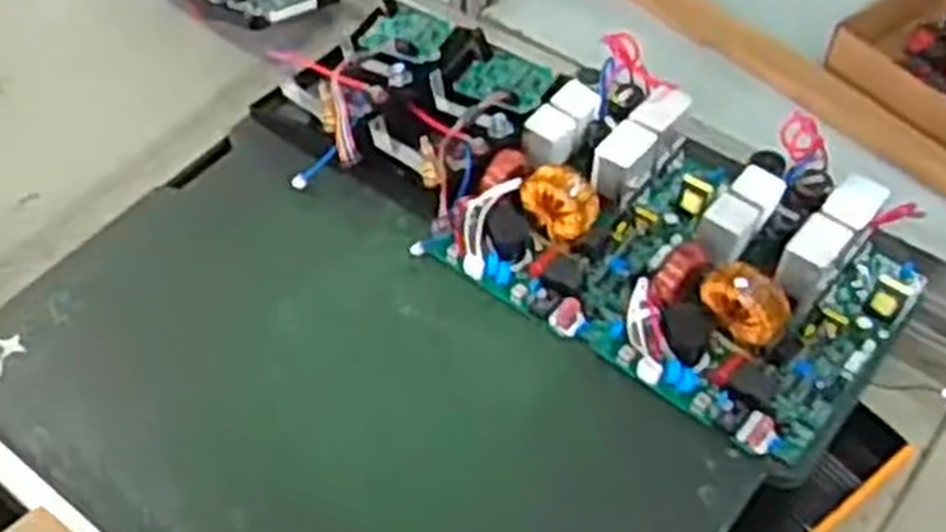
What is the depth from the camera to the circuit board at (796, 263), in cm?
80.6
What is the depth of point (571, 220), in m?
0.842
